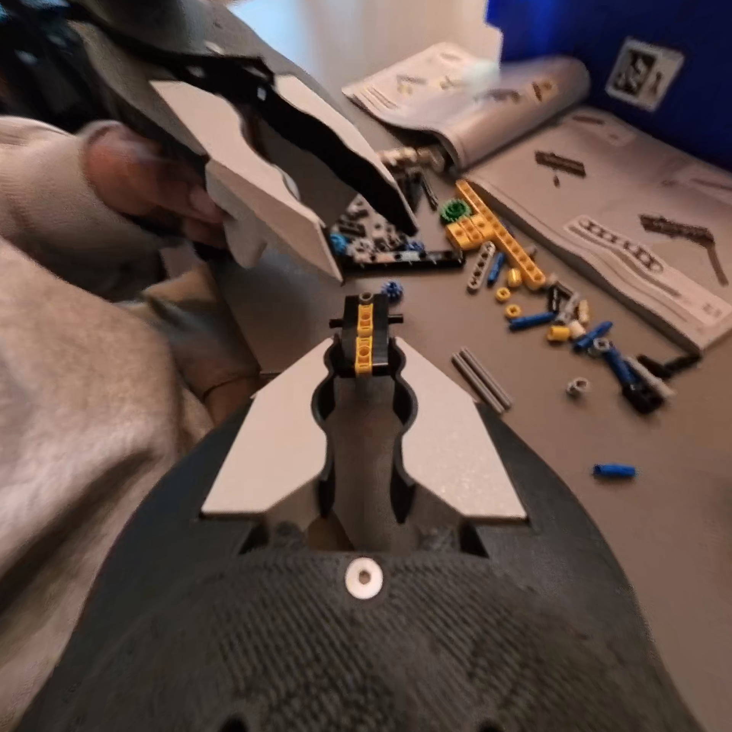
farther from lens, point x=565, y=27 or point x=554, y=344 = point x=565, y=27
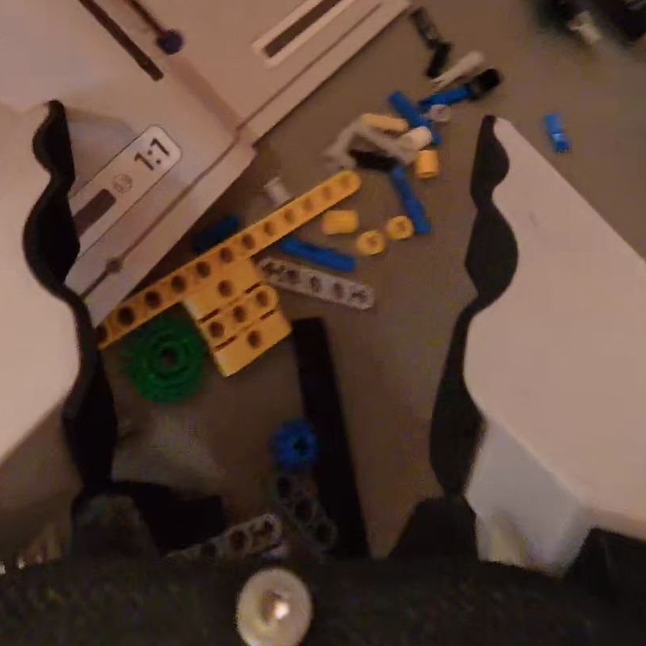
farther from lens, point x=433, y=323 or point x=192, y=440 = point x=433, y=323
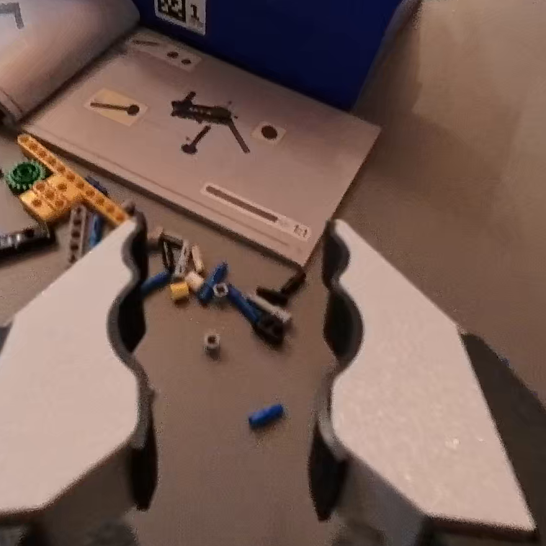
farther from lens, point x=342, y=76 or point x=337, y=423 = point x=342, y=76
